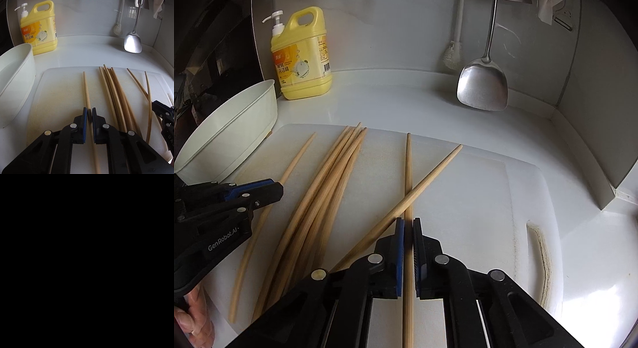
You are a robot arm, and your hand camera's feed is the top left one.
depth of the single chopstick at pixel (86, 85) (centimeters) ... 16.4
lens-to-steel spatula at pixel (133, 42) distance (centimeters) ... 27.2
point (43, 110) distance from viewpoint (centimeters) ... 12.9
